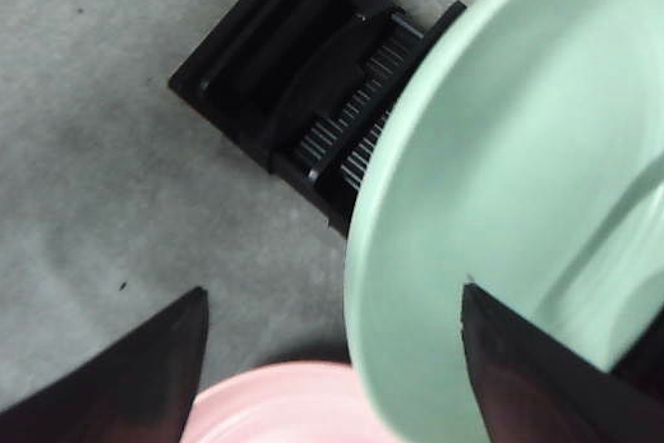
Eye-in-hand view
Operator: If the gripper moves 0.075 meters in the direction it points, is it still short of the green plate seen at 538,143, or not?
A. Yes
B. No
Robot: A. Yes
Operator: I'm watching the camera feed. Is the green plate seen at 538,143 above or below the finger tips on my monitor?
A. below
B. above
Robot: B. above
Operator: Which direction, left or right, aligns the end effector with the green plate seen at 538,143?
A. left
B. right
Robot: B. right
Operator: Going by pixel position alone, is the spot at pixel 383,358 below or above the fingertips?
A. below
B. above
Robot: A. below
